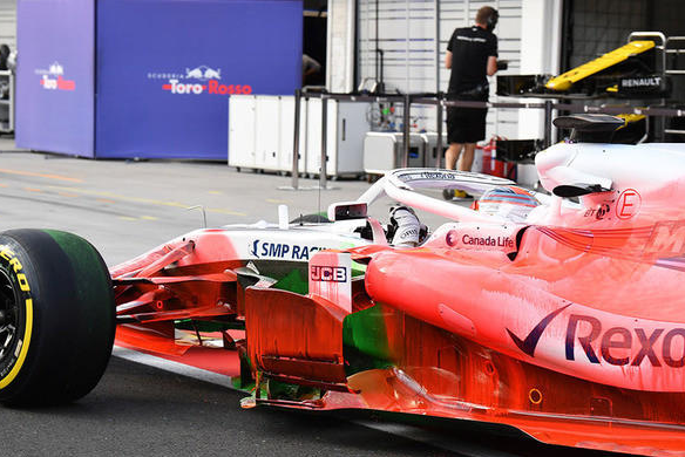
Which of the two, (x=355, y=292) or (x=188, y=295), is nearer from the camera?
(x=355, y=292)

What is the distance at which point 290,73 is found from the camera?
19.9 m

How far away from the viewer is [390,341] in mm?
4857

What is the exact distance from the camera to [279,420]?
207 inches

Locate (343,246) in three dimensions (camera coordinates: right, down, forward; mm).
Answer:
(3, 77, 5383)

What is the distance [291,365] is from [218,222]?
7.33 meters

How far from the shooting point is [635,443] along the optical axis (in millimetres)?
4239

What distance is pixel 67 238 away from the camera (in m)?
5.32

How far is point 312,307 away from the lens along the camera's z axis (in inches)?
192

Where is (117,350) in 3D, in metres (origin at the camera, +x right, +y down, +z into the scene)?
(-1.18, 0.64, 6.69)

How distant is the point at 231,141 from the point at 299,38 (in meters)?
2.19

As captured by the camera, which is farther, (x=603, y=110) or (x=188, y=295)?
(x=603, y=110)

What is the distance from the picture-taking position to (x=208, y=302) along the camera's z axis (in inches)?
230

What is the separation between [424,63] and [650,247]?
636 inches

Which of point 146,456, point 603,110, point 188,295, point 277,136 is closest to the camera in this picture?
point 146,456

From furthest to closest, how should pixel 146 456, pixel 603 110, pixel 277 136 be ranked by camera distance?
pixel 277 136 > pixel 603 110 > pixel 146 456

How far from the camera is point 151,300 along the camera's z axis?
6.02m

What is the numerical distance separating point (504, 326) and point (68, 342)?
69.6 inches

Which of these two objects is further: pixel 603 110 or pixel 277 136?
pixel 277 136

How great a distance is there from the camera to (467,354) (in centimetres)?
469

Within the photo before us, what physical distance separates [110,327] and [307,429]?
2.96ft

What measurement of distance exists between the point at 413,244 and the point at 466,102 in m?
8.62

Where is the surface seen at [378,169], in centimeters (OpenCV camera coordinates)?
(47, -78, 1675)
